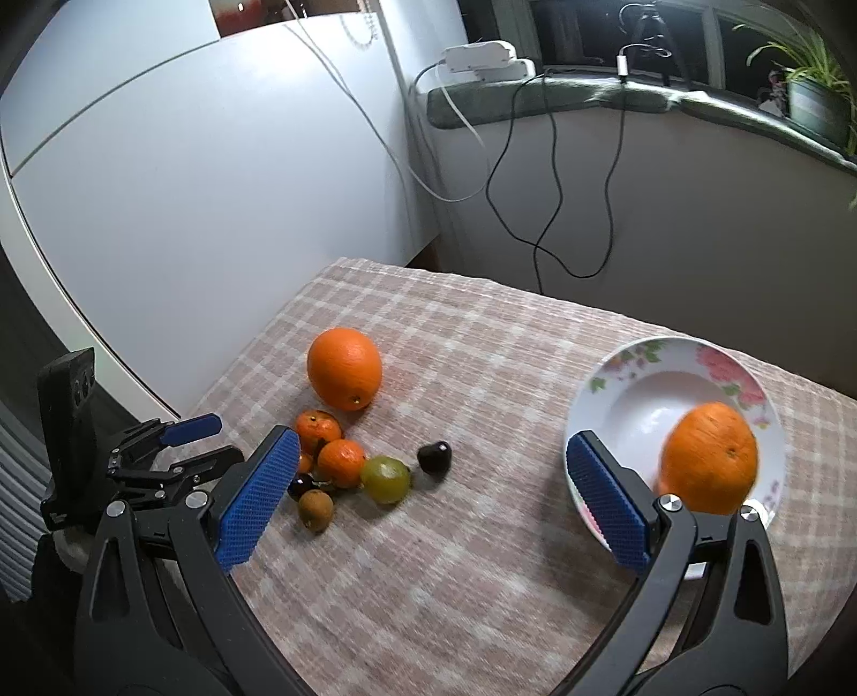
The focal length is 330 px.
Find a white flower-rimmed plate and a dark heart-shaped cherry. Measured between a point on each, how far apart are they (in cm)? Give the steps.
White flower-rimmed plate: pixel (632, 386), depth ≈ 21.0 cm
Dark heart-shaped cherry: pixel (434, 456), depth ≈ 21.7 cm
Gap in the image plane ≈ 15.4 cm
Depth gap = 21.7 - 21.0 = 0.7 cm
Distance = √(gap in the image plane² + depth gap²) = √(15.4² + 0.7²) = 15.4 cm
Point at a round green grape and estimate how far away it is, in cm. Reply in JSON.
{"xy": [386, 478], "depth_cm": 20.7}
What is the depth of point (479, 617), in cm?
14.5
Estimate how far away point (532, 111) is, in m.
0.404
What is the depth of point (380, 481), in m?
0.206
